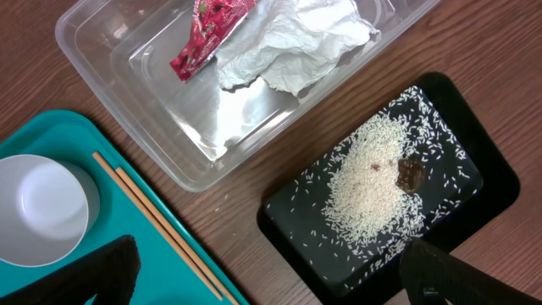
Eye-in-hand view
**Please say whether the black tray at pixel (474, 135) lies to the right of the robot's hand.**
Yes.

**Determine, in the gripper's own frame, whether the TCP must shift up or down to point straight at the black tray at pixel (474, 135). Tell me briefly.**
Go down.

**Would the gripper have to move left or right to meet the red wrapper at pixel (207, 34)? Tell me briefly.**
Going by the photo, left.

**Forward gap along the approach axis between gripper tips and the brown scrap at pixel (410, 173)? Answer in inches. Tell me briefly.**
Approx. 9 inches.

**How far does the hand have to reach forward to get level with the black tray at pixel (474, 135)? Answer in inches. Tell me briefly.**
About 9 inches, forward only.

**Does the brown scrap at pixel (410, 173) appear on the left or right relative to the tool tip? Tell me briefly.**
right

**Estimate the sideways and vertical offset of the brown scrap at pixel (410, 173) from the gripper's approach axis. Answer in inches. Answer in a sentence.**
It's 7 inches to the right and 4 inches down in the gripper's frame.

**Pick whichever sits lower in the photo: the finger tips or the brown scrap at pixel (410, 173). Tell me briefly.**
The finger tips are lower in the photo.

